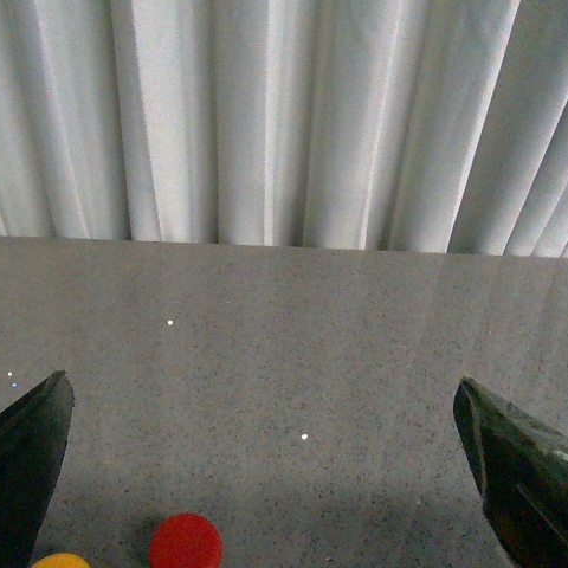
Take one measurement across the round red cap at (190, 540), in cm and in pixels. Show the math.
True size ≈ 3.7 cm
Opposite edges: (150, 540), (221, 540)
Size in the image = 221 − 150 = 71 px
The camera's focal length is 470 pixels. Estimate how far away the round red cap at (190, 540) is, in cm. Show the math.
Depth = focal length × true size ÷ size in the image = 470 × 3.7 ÷ 71 = 24.5 cm
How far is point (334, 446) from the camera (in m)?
0.38
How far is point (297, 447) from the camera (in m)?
0.38
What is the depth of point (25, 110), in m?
0.62
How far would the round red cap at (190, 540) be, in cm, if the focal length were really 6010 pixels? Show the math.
Depth = focal length × true size ÷ size in the image = 6010 × 3.7 ÷ 71 = 313.2 cm
